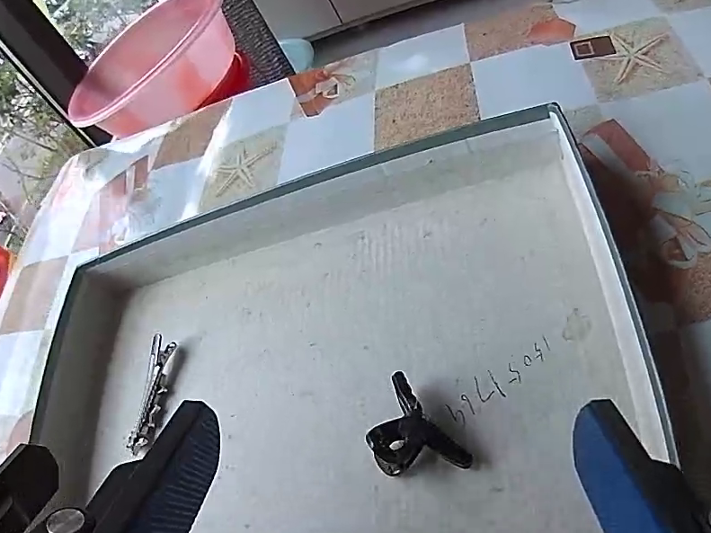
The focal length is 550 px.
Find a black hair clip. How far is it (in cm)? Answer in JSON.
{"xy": [396, 444], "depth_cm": 19.0}
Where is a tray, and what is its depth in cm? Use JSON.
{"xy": [461, 262], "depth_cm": 24.0}
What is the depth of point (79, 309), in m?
0.29
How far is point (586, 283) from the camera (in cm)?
21.2
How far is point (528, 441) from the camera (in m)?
0.18
